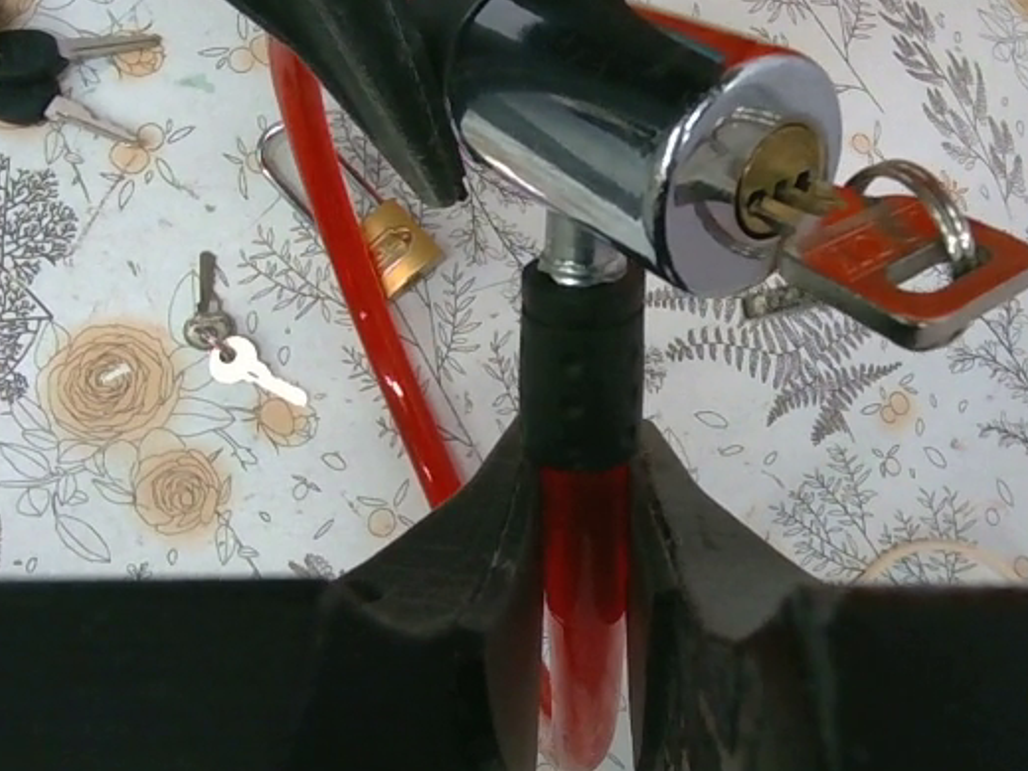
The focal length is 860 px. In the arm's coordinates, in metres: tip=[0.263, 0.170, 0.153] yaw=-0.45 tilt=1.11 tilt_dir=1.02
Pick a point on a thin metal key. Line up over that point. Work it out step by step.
Thin metal key: pixel (208, 329)
Spot straight below the gripper: (586, 438)
Error right in the image: about -0.102 m
Error up in the image: about 0.051 m
Image right, in the arm's axes = (cos(yaw), sin(yaw)) = (cos(-0.45), sin(-0.45)) = (0.900, -0.435)
Image up, in the arm's axes = (-sin(yaw), cos(yaw)) = (0.435, 0.900)
Move = error right * image right + error up * image up = -0.102 * (0.900, -0.435) + 0.051 * (0.435, 0.900) = (-0.070, 0.090) m
New position = tip + move = (0.263, 0.170) + (-0.070, 0.090) = (0.193, 0.260) m
Length of the move = sqrt((-0.070)^2 + 0.090^2) = 0.114 m
Already lined up (within 0.02 m)? 0.114 >= 0.02, so no
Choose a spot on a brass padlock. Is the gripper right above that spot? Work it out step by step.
Brass padlock: pixel (406, 250)
Spot straight below the gripper: (586, 438)
Error right in the image: about -0.038 m
Error up in the image: about 0.078 m
Image right, in the arm's axes = (cos(yaw), sin(yaw)) = (cos(-0.45), sin(-0.45)) = (0.900, -0.435)
Image up, in the arm's axes = (-sin(yaw), cos(yaw)) = (0.435, 0.900)
Move = error right * image right + error up * image up = -0.038 * (0.900, -0.435) + 0.078 * (0.435, 0.900) = (0.000, 0.087) m
New position = tip + move = (0.263, 0.170) + (0.000, 0.087) = (0.263, 0.257) m
Length of the move = sqrt(0.000^2 + 0.087^2) = 0.087 m
Lined up (within 0.02 m)? 0.087 >= 0.02, so no
